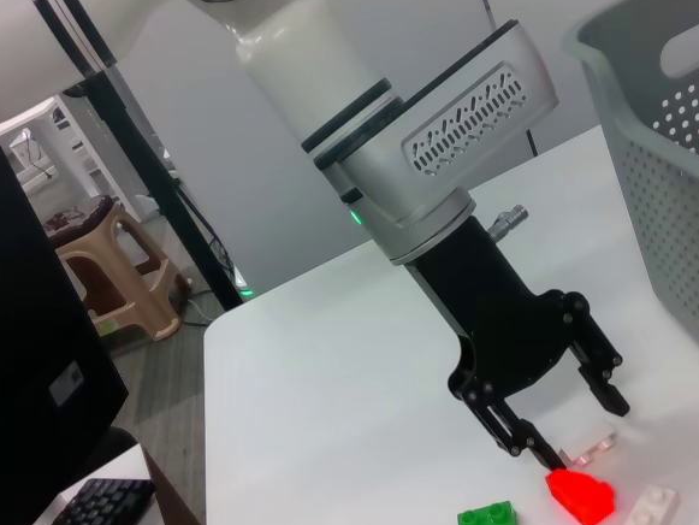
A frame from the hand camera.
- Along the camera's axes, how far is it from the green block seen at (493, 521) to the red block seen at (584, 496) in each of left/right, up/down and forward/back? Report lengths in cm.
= right by 4.5 / up by 1.8 / back by 1.3
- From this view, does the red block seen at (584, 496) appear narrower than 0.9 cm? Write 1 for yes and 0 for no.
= 0
